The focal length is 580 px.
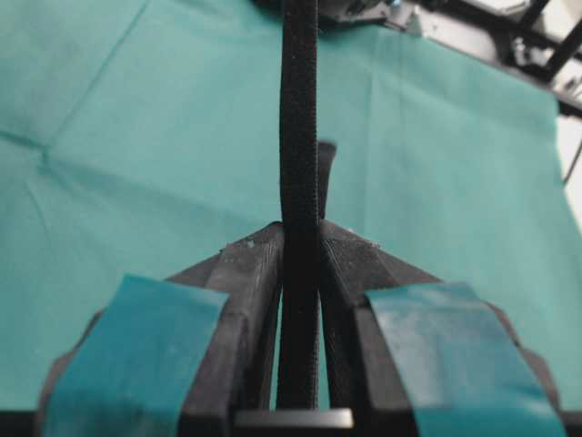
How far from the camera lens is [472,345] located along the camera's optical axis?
7.6 cm

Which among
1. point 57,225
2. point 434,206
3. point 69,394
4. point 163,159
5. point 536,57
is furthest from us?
point 536,57

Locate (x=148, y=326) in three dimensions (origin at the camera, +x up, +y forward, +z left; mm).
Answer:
(-16, 80, 18)

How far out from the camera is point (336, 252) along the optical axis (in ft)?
0.383

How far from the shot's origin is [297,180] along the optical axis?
0.489 feet

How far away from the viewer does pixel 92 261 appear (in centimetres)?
33.7

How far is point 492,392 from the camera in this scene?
6.9 cm

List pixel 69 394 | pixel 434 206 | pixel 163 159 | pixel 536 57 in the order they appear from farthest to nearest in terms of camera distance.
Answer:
pixel 536 57 > pixel 434 206 > pixel 163 159 > pixel 69 394

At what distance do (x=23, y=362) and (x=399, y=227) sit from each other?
28.1 centimetres

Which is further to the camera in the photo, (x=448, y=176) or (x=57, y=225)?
(x=448, y=176)

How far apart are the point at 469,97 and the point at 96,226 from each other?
0.442 meters

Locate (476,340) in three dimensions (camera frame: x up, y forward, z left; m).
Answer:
(-0.017, 0.077, -0.026)

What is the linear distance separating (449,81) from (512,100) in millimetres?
84

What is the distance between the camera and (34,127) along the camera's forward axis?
39.0cm

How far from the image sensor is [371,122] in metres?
0.534

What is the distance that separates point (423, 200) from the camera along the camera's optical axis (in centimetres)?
48.2

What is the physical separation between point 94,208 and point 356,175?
21.2 centimetres

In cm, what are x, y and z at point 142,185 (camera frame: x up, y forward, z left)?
(1.9, 38.9, 9.4)

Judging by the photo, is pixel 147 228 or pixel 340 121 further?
pixel 340 121

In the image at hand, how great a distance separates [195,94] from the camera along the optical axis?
47.4 centimetres

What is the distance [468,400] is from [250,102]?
1.454ft

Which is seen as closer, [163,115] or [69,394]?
[69,394]

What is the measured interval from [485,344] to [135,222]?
1.031 feet
